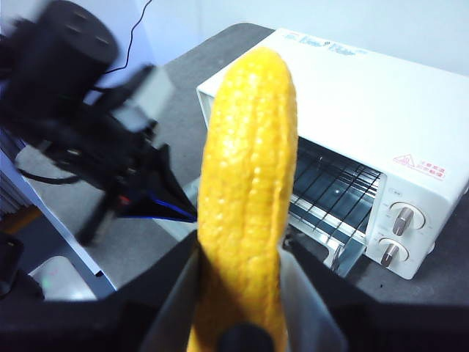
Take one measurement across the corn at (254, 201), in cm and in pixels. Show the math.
True size ≈ 3.2 cm
Edge pixels: (198, 198), (288, 203)
Apparent size = sqrt((288 - 198)^2 + (203 - 198)^2) = 90 px
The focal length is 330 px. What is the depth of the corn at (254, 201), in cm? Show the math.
Depth = focal length * true size / apparent size = 330 * 3.2 / 90 = 11.7 cm
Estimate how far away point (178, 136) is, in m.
0.73
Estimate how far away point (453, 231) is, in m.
0.51
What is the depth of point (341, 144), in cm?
37.2
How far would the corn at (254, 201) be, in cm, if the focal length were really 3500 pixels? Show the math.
Depth = focal length * true size / apparent size = 3500 * 3.2 / 90 = 124.4 cm
